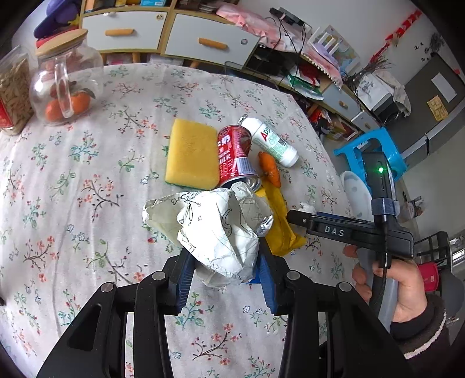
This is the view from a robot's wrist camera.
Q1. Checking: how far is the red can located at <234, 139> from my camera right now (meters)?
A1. 0.202 m.

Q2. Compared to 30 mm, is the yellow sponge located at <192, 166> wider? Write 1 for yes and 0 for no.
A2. 1

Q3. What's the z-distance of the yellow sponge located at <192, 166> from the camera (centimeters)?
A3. The yellow sponge located at <192, 166> sits about 18.9 cm away.

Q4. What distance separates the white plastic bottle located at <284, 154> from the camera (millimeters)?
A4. 270 mm.

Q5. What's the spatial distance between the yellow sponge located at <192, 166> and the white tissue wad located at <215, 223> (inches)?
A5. Roughly 4.4 in in a straight line.

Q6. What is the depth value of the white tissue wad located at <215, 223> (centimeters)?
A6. The camera is 9.2 cm from the white tissue wad located at <215, 223>.

